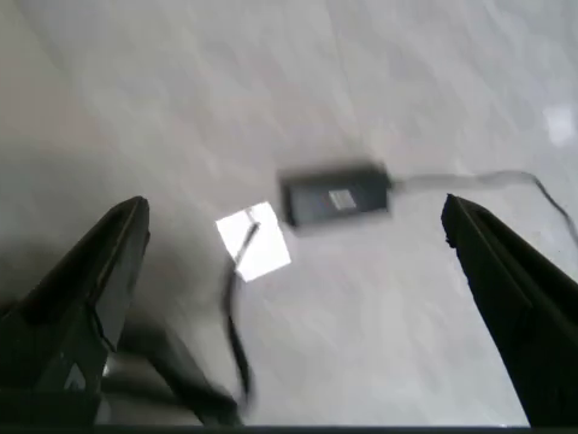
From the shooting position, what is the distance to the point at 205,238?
709mm

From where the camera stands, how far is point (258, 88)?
0.710 metres

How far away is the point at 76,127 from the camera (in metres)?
0.630

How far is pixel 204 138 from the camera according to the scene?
69.0cm

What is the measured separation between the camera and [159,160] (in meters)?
0.672

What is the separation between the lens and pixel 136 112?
2.146 feet

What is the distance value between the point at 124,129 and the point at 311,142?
33.4 centimetres

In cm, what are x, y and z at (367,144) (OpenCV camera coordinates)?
(15.4, -14.3, 77.9)

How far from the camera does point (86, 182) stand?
2.108ft

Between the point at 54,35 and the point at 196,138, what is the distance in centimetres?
27.3

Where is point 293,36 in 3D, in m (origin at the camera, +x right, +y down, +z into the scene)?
(0.007, -0.330, 0.718)

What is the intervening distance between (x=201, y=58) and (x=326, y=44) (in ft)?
0.774

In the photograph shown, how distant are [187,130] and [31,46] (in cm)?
27.2

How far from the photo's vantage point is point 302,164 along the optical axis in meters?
0.745

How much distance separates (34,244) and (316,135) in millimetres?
528

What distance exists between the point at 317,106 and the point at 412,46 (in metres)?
0.235

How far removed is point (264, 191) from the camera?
73.0 cm

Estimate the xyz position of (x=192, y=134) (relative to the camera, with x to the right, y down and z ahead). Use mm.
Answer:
(-172, -145, 684)
